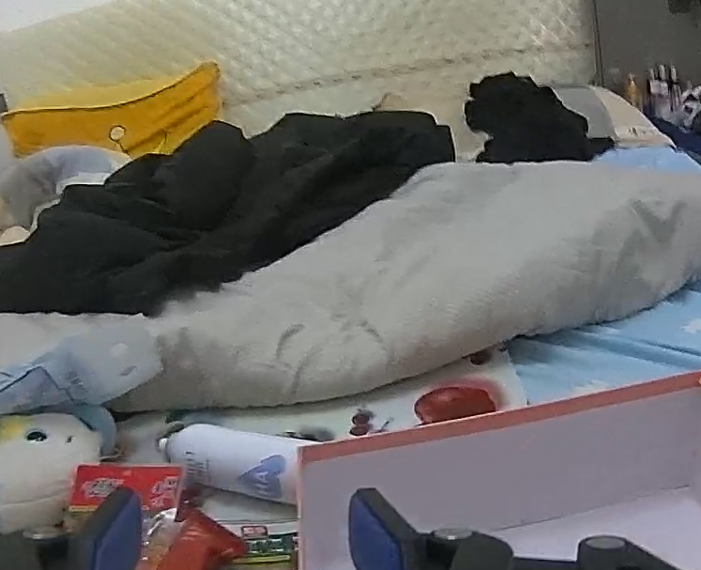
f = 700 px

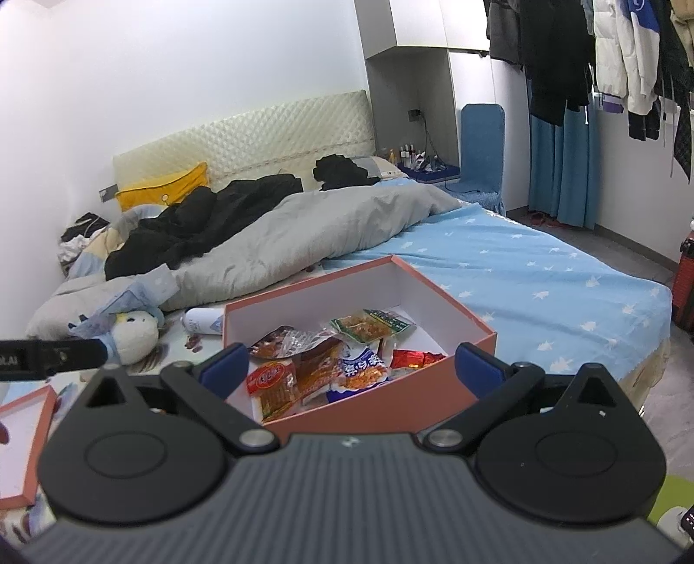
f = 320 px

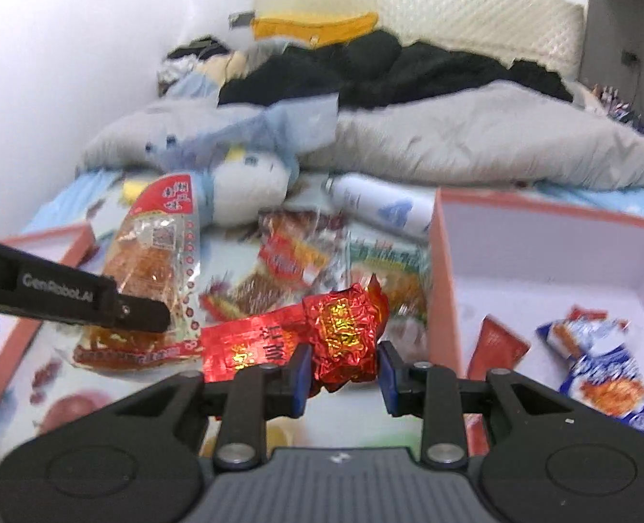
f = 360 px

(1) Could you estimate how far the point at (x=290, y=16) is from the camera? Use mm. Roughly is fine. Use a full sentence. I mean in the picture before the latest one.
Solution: Relative to the camera, the point at (x=290, y=16) sits at a depth of 1672 millimetres.
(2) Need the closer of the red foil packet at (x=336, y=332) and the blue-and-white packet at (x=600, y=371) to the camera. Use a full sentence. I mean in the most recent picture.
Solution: Checking the red foil packet at (x=336, y=332) against the blue-and-white packet at (x=600, y=371), the one with less depth is the red foil packet.
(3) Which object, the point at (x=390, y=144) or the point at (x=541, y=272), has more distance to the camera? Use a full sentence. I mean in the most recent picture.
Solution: Of the pair the point at (x=390, y=144) and the point at (x=541, y=272), the one farther out is the point at (x=390, y=144).
